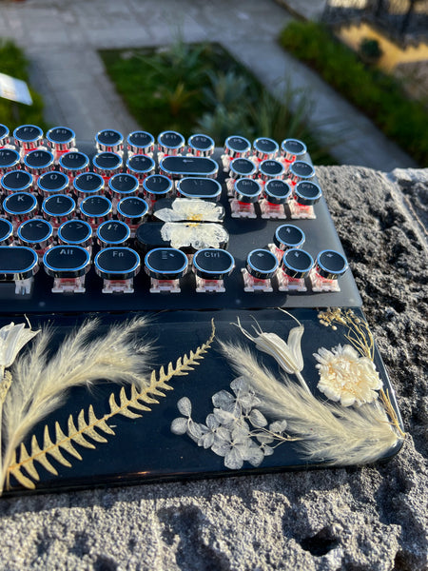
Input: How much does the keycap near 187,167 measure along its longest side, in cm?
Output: Probably 3.3 cm.
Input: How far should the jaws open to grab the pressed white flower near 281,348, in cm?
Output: I'd say 2.1 cm.
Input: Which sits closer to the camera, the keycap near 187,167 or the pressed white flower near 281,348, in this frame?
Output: The pressed white flower is nearer.
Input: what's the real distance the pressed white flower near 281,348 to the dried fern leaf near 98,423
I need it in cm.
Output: 9.1 cm
